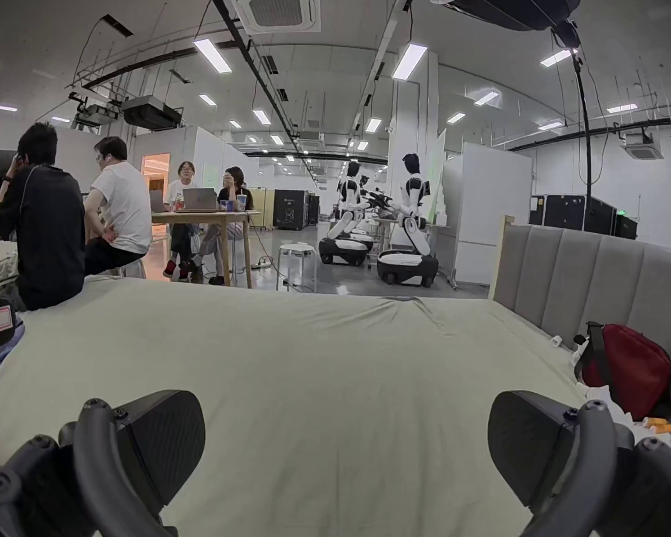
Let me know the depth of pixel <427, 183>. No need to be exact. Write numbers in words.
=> two hundred sixty-two centimetres
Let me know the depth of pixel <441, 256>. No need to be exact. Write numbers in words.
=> three hundred thirty centimetres
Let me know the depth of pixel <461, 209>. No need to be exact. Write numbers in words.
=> two hundred seventy-one centimetres
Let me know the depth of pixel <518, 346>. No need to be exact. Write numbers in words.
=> fifty-seven centimetres
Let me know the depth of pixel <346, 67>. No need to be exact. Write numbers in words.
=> five hundred twenty-six centimetres
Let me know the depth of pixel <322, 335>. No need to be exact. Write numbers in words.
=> sixty-five centimetres
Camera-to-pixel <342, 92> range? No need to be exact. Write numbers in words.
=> six hundred thirty-one centimetres
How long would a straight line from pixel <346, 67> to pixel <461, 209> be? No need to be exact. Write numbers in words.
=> five hundred thirty-two centimetres
